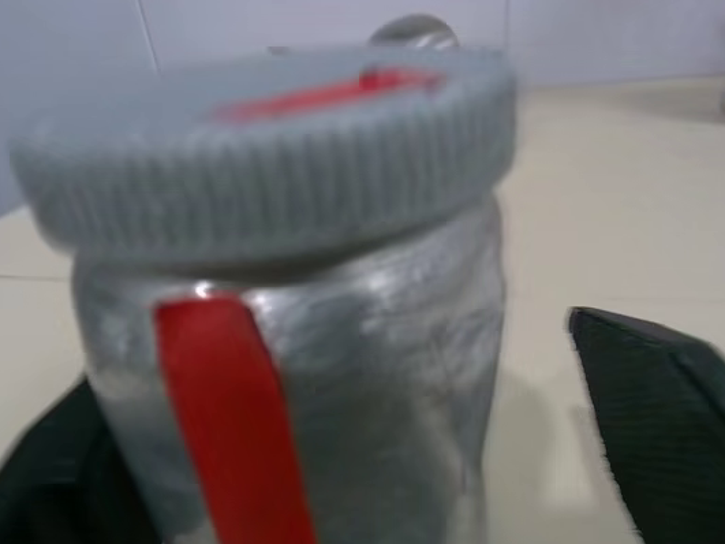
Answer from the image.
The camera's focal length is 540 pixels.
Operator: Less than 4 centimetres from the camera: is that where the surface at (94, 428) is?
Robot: No
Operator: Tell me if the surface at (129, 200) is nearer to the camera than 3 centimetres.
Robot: No
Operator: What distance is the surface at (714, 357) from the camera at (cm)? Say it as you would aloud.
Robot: Seven centimetres
